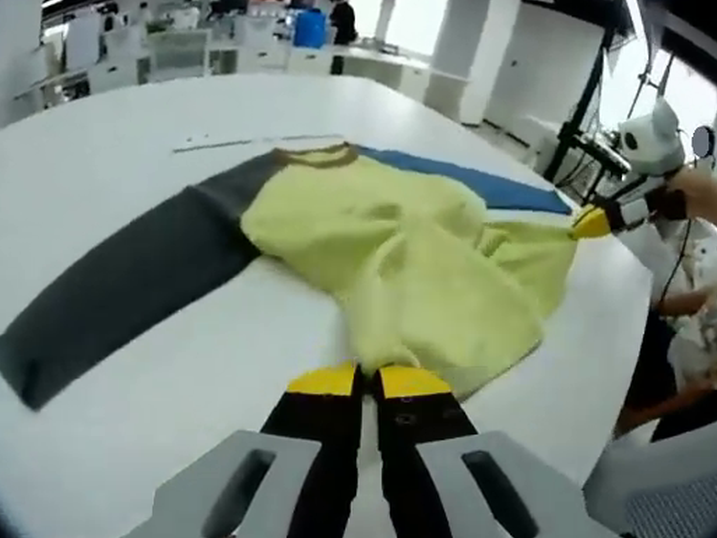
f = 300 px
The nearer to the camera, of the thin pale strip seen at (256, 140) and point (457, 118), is the thin pale strip seen at (256, 140).
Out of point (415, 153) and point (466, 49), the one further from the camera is point (466, 49).
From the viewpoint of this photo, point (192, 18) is 3.24 meters away.
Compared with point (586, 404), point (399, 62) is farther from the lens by 2.26 meters.
